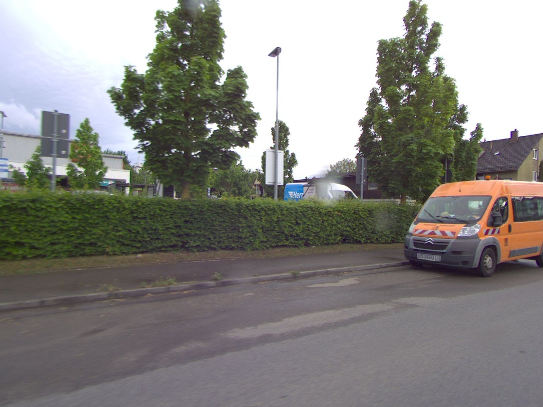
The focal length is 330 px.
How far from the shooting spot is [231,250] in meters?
9.93

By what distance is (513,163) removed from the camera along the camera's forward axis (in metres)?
39.6

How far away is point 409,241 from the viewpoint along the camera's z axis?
370 inches

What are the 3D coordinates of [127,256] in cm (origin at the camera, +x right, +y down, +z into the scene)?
(-365, 130, 827)

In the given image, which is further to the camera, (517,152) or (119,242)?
(517,152)

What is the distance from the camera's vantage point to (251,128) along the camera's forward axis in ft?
31.2

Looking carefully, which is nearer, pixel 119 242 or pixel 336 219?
pixel 119 242

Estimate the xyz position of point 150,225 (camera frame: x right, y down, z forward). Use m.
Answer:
(-3.27, 0.57, 8.85)

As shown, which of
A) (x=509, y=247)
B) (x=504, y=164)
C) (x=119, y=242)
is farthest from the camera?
(x=504, y=164)

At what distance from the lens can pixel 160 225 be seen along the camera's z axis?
8889 millimetres

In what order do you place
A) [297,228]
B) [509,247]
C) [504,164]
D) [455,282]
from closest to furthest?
1. [455,282]
2. [509,247]
3. [297,228]
4. [504,164]

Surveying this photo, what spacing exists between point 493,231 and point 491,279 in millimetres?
1607

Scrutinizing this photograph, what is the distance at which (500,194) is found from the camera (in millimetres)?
9438

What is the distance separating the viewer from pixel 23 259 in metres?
7.23

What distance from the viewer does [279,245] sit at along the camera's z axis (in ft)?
36.5

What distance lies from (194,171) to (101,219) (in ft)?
9.29

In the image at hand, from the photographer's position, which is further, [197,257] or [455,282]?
[197,257]

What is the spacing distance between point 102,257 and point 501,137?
176ft

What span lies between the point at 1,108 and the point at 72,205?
18383 mm

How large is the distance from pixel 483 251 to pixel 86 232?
995 cm

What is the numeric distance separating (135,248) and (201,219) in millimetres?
1931

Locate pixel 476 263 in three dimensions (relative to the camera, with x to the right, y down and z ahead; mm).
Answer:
(5035, 1426, 8495)

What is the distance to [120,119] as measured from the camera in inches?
342
